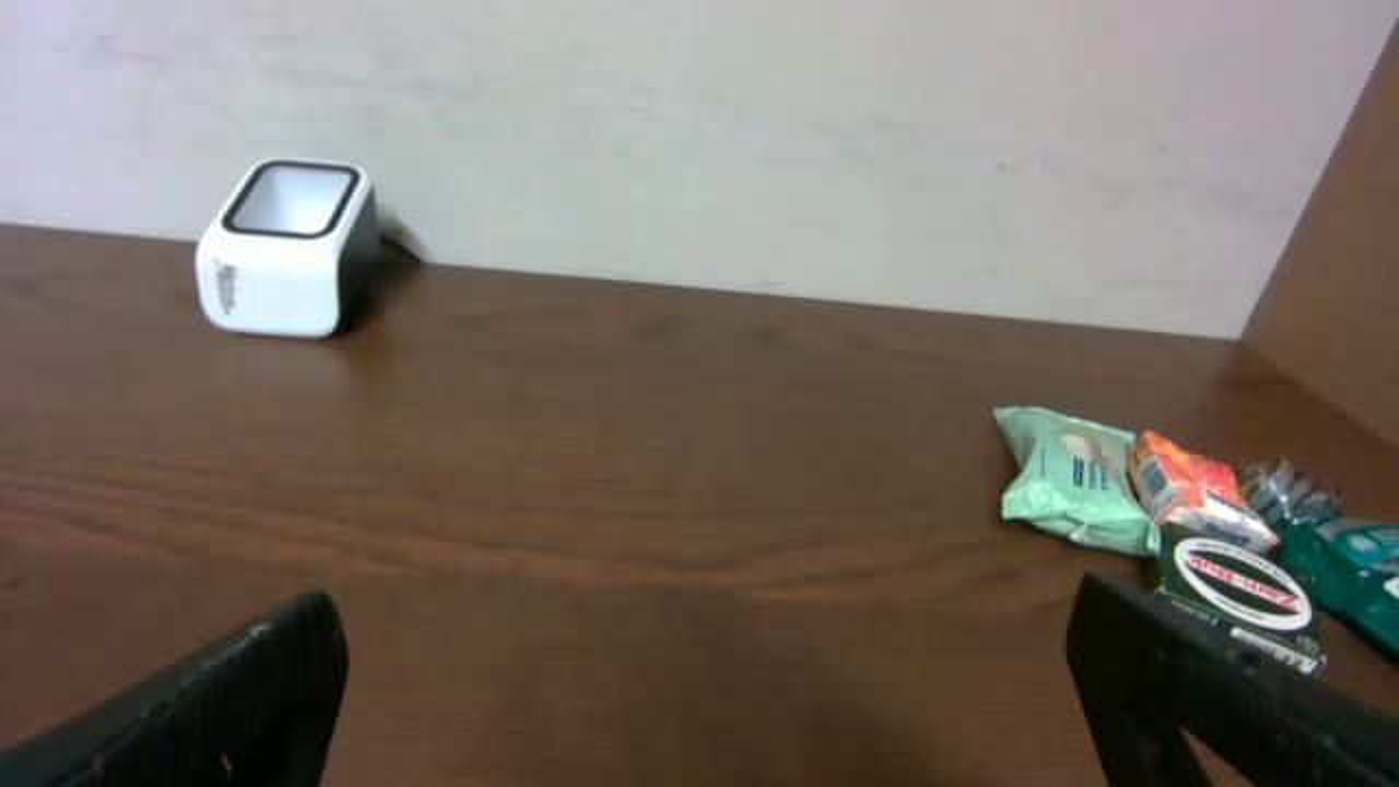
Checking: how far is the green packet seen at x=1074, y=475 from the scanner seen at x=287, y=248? That's roughly 48.0 centimetres.
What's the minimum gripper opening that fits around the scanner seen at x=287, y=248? It's about 11.8 centimetres across.
